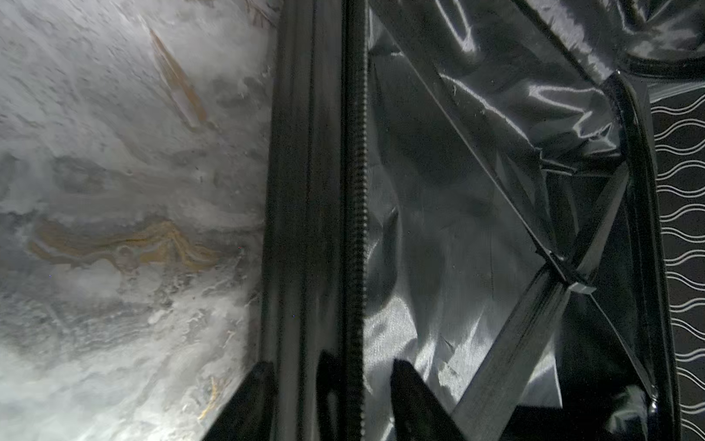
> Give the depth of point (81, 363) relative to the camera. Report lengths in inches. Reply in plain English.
The distance from the camera to point (81, 363) is 4.6 in.
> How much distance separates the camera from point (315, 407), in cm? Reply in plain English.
Measured from the camera, point (315, 407) is 8.6 cm away.
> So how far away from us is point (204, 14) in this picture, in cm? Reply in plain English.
Looking through the camera, point (204, 14) is about 15.6 cm away.
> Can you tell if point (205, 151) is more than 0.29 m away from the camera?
no
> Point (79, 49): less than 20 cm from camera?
yes
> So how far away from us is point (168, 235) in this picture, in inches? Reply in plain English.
The camera is separated from point (168, 235) by 5.5 in.
